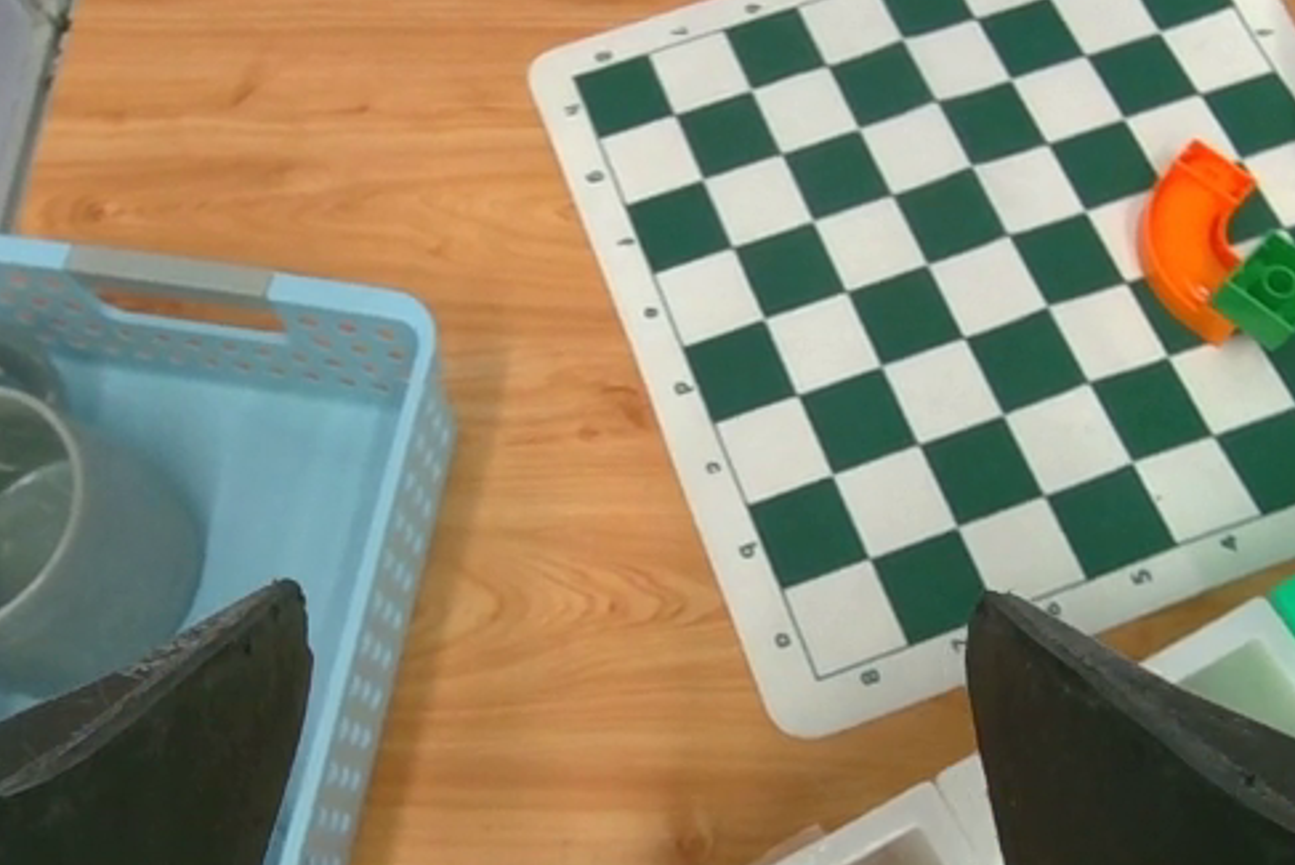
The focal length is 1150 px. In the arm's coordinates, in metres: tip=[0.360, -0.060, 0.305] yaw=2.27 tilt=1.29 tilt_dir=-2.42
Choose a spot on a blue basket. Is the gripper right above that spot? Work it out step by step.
Blue basket: at (272, 389)
Spot straight below the gripper: (697, 834)
Error right in the picture ≈ -0.176 m
Error up in the picture ≈ 0.175 m
Picture right, in the arm's axes = (cos(yaw), sin(yaw)) = (cos(2.27), sin(2.27)) = (-0.644, 0.765)
Picture up, in the arm's axes = (-sin(yaw), cos(yaw)) = (-0.765, -0.644)
Move = error right × picture right + error up × picture up = -0.176 × (-0.644, 0.765) + 0.175 × (-0.765, -0.644) = (-0.021, -0.247) m
Target = tip + move = (0.360, -0.060) + (-0.021, -0.247) = (0.339, -0.307) m
Length of the move = √((-0.021)² + (-0.247)²) = 0.248 m
Lined up (within 0.02 m)? 0.248 ≥ 0.02, so no
